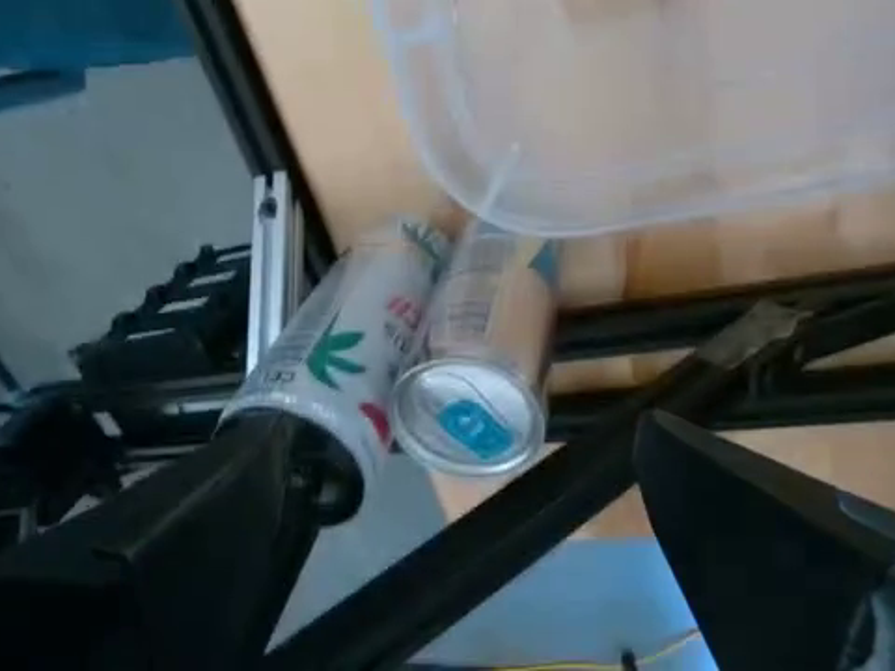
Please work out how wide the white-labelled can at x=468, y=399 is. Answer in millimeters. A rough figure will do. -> About 44 millimetres, judging by the image.
